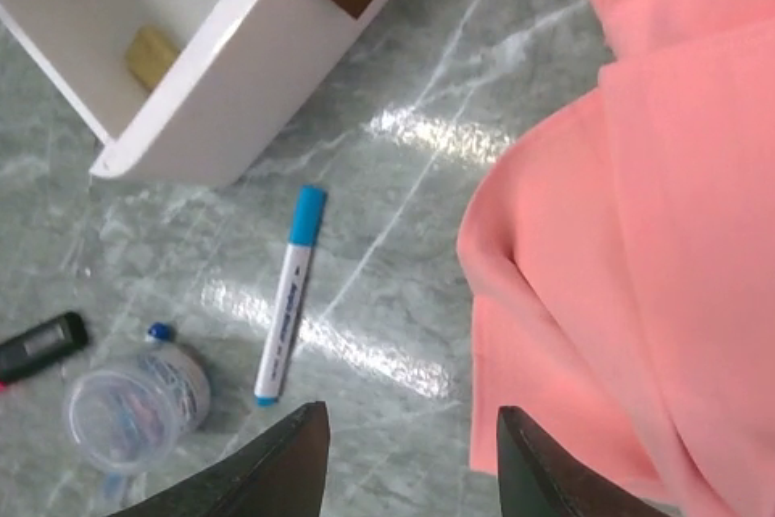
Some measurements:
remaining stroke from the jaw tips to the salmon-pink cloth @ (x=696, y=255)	0.089 meters
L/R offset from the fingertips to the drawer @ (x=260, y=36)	0.067 meters left
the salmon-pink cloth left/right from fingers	0.100 meters right
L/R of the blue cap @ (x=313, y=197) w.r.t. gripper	left
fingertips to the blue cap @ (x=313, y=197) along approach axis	0.181 meters
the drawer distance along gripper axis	0.180 meters
